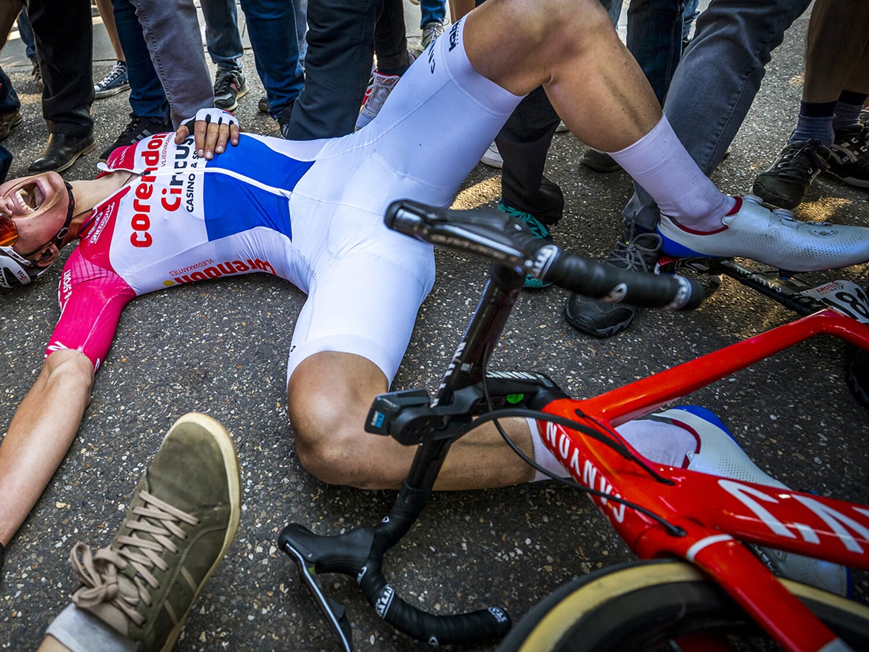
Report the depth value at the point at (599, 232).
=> Roughly 48.1 inches.
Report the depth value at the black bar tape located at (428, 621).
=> Roughly 26.3 inches.
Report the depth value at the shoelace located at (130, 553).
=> Roughly 26.4 inches.
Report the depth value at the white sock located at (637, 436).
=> Roughly 29.4 inches.
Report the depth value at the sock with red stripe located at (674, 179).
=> Roughly 32.9 inches.
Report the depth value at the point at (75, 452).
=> Roughly 36.5 inches.
